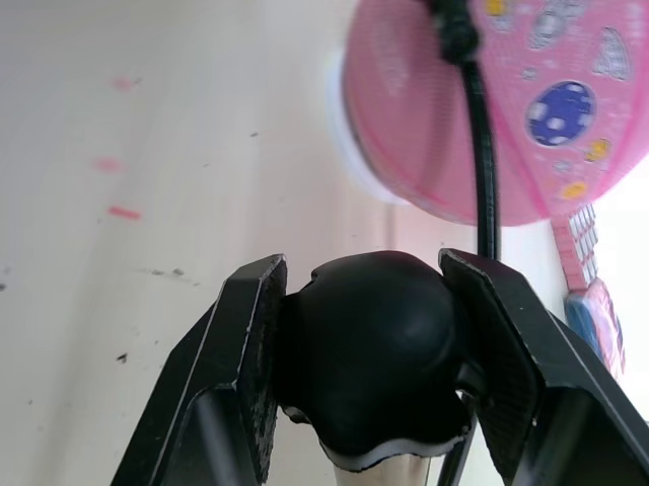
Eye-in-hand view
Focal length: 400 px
Identify the one closer to the camera: the point at (387, 141) or the point at (320, 290). -> The point at (320, 290).
how far the point at (387, 141) from the point at (493, 409)
Report lengths in meters. -> 0.150 metres.
Based on this photo, what's the distance between the point at (523, 323) and the point at (320, 290)? Report lengths in meters. -> 0.037 metres.
Estimate the distance between the camera and the point at (483, 109). Report lengths in meters. -> 0.136 metres.
I'm trying to figure out how much farther back the point at (576, 32) is than the point at (493, 409). Any idea? Report lengths in meters. -> 0.081 metres.
